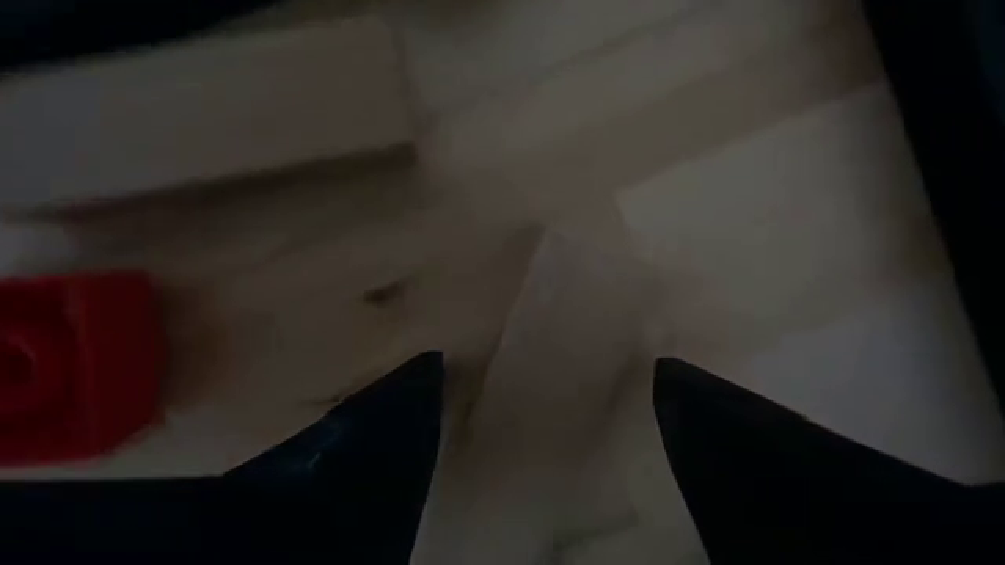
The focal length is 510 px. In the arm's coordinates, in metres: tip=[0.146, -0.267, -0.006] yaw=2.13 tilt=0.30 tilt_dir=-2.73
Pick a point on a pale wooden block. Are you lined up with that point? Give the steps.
Pale wooden block: at (573, 336)
Going straight down, the gripper lands at: (552, 365)
Gap right in the image ~ 0.005 m
Gap up in the image ~ 0.006 m
Image right, in the arm's axes = (cos(yaw), sin(yaw)) = (cos(2.13), sin(2.13)) = (-0.531, 0.848)
Image up, in the arm's axes = (-sin(yaw), cos(yaw)) = (-0.848, -0.531)
Move = gap right * image right + gap up * image up = 0.005 * (-0.531, 0.848) + 0.006 * (-0.848, -0.531) = (-0.008, 0.001) m
Target = tip + move = (0.146, -0.267) + (-0.008, 0.001) = (0.138, -0.266) m
Length of the move = sqrt((-0.008)**2 + 0.001**2) = 0.008 m
Lined up (within 0.02 m)? 0.008 < 0.02, so yes
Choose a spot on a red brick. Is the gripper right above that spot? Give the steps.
Red brick: at (71, 364)
Going straight down, the gripper lands at: (552, 365)
Gap right in the image ~ -0.085 m
Gap up in the image ~ 0.006 m
Image right, in the arm's axes = (cos(yaw), sin(yaw)) = (cos(2.13), sin(2.13)) = (-0.531, 0.848)
Image up, in the arm's axes = (-sin(yaw), cos(yaw)) = (-0.848, -0.531)
Move = gap right * image right + gap up * image up = -0.085 * (-0.531, 0.848) + 0.006 * (-0.848, -0.531) = (0.040, -0.075) m
Target = tip + move = (0.146, -0.267) + (0.040, -0.075) = (0.186, -0.342) m
Length of the move = sqrt(0.040**2 + (-0.075)**2) = 0.085 m
Lined up (within 0.02 m)? 0.085 >= 0.02, so no
